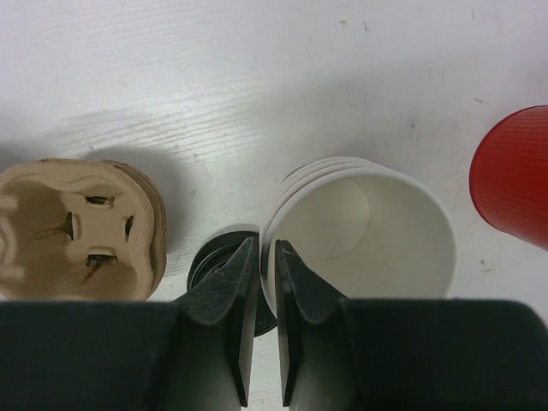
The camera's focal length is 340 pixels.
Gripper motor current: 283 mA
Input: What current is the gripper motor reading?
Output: The gripper motor current reads 283 mA.
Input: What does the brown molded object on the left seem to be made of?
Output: It seems to be made of molded paper pulp or cardboard.
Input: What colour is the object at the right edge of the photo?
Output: It is red.
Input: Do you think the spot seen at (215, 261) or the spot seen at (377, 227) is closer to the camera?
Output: The spot seen at (377, 227) is nearer.
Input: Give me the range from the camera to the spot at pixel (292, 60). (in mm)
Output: Roughly 248 millimetres from the viewpoint.
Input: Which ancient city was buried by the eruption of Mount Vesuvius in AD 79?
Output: Pompeii
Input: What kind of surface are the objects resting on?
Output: They are resting on a pale, whitish surface with some scuffs and marks.
